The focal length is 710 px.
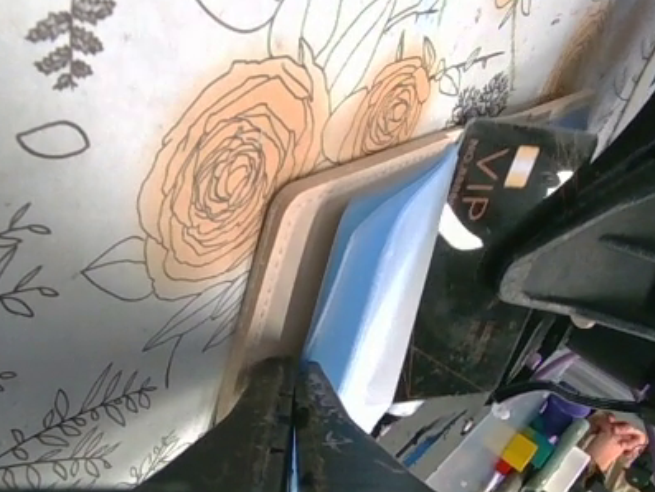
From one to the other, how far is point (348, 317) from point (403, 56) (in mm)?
53

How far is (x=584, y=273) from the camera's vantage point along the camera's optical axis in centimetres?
20.9

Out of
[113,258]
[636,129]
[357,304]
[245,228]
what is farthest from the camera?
[636,129]

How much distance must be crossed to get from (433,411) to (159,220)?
0.833 feet

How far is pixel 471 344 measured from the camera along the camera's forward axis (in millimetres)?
209

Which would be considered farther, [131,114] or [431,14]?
[431,14]

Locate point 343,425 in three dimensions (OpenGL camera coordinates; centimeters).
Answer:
(0.2, -2.6, -10.2)

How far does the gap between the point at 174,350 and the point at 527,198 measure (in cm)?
11.7

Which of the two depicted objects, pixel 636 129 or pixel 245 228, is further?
pixel 636 129

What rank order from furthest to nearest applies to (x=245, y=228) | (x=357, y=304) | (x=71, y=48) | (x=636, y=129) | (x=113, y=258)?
(x=636, y=129)
(x=357, y=304)
(x=245, y=228)
(x=113, y=258)
(x=71, y=48)

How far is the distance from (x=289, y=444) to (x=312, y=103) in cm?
5.4

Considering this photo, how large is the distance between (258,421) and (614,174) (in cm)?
15.2

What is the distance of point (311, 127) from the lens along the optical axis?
0.118 m

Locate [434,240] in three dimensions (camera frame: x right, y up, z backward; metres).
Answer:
(0.028, 0.001, -0.185)

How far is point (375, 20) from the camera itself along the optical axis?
117mm

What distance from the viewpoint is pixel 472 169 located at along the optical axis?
0.179 metres

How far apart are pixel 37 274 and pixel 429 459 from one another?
1.079ft

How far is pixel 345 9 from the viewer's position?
109 mm

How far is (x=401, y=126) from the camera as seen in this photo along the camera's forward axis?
0.146m

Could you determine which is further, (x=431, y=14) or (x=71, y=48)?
(x=431, y=14)

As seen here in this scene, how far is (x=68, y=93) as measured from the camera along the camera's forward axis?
2.99 inches

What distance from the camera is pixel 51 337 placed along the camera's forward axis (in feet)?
0.308

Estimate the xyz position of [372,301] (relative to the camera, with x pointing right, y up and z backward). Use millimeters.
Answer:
(9, -12, -153)
